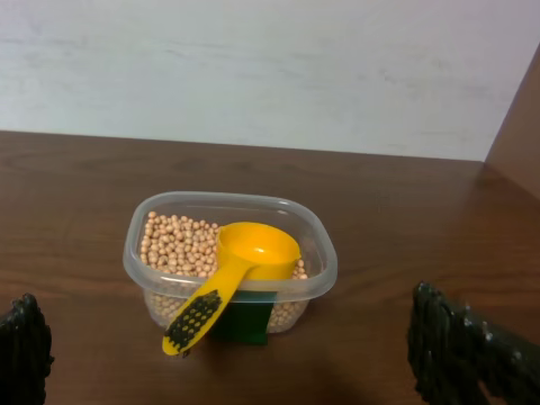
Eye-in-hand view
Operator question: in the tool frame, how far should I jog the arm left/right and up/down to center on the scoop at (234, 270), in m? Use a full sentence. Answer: The alignment correction needed for the scoop at (234, 270) in the gripper frame is 0.010m to the right and 0.075m down.
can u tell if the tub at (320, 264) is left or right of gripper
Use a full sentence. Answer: To grasp the tub at (320, 264), the jaws have to slide right.
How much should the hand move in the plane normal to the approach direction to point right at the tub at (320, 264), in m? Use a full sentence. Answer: To line the gripper up with the tub at (320, 264) in its own frame, it should move 0.077m to the right and 0.092m down.
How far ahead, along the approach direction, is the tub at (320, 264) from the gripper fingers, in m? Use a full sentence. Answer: In the pointing direction, the distance still to close between the jaws and the tub at (320, 264) is 0.166m.
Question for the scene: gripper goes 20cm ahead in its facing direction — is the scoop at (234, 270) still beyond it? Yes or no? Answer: No.
